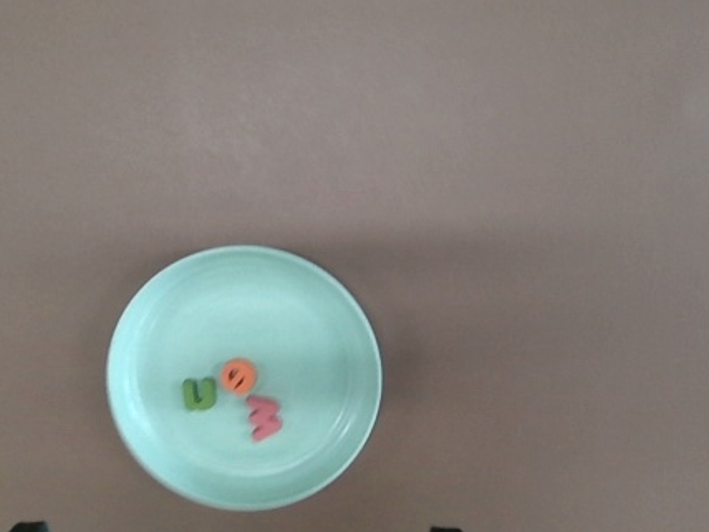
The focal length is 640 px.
[request] Looking at the picture, what's the actual width of the blue plate at (255, 304) in inches?
[reply] 7.8
